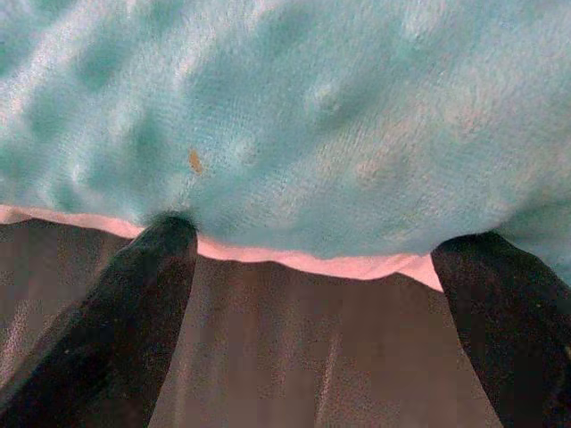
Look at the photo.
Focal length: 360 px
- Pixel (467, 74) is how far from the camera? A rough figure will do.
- roughly 62 mm
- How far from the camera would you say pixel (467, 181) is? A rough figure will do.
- roughly 73 mm
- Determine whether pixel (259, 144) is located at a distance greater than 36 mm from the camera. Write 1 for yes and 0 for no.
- 1
